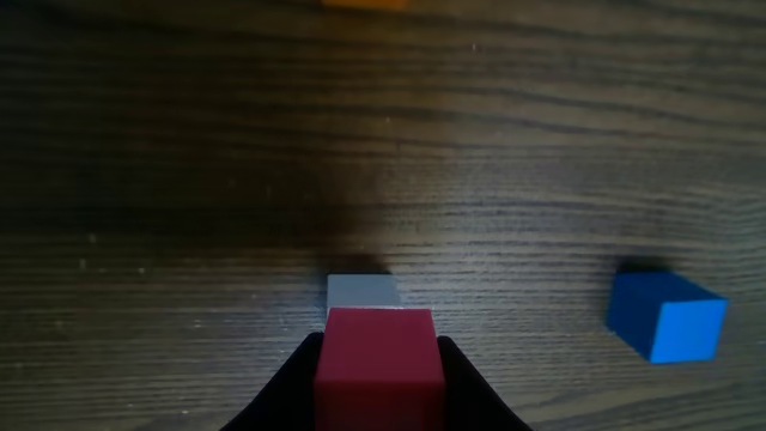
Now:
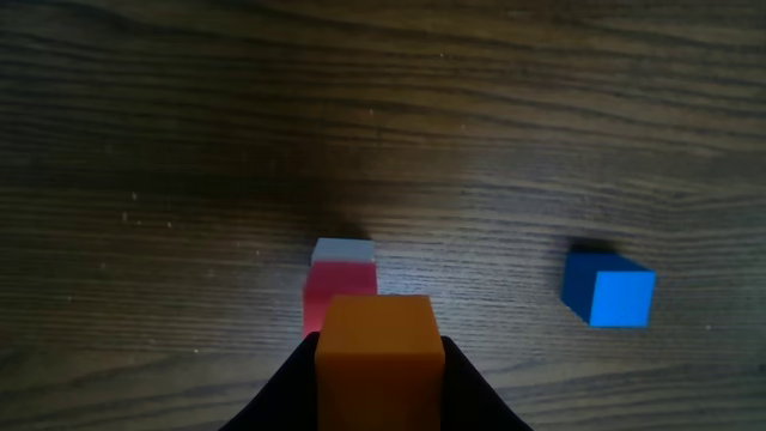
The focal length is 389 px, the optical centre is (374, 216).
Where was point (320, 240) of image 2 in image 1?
[329, 277]
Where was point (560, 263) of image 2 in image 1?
[607, 286]
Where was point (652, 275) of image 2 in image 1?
[723, 301]
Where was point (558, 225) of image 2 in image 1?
[606, 244]
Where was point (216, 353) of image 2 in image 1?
[210, 413]
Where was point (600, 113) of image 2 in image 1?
[658, 112]
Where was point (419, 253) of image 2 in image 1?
[447, 284]
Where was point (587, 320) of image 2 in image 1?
[646, 356]
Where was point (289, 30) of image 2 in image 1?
[279, 19]
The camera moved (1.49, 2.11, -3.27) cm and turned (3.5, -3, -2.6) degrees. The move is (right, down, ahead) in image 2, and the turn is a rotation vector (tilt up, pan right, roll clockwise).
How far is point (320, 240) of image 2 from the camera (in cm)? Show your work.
Match in image 1: (329, 277)
Lens distortion: small
With the camera's turn undone = (329, 277) rotated by (-3.5, 3, 2.6) degrees = (346, 300)
Disparity in y = 300 − 240 = 60 px
Pixels from centre = 300 − 216 = 84 px
Depth = (focal length × move down − pixels from centre × move ahead) / disparity = (389 × 2.11 − 84 × (-3.27)) / 60 = (820.79 − (-274.68)) / 60 = 1095.47 / 60 = 18.3 cm
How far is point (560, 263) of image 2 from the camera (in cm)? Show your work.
Match in image 1: (607, 286)
Lens distortion: small
With the camera's turn undone = (607, 286) rotated by (-3.5, 3, 2.6) degrees = (635, 325)
Disparity in x = 635 − 560 = 75 px
Pixels from centre = 635 − 374 = 261 px
Depth = (focal length × move right − pixels from centre × move ahead) / disparity = (389 × 1.49 − 261 × (-3.27)) / 75 = (579.61 − (-853.47)) / 75 = 1433.08 / 75 = 19.1 cm
